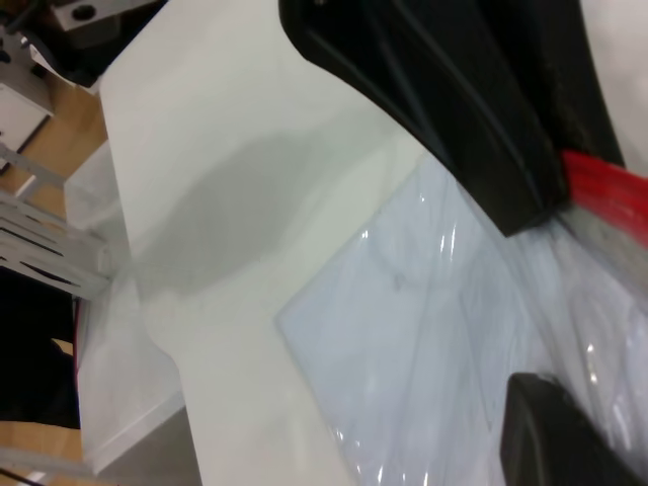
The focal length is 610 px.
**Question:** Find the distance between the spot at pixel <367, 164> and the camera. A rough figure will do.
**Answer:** 41 cm

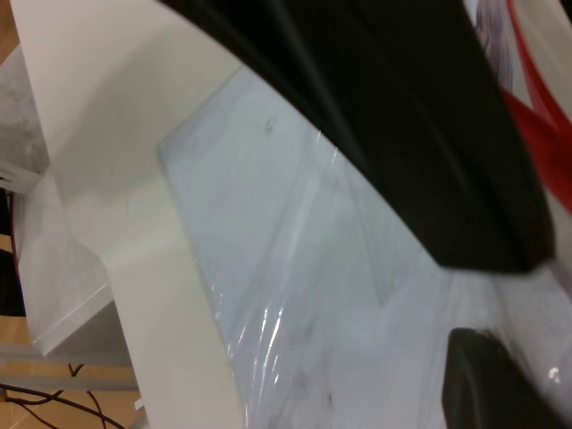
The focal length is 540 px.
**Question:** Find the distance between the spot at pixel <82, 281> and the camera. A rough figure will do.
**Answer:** 85 cm

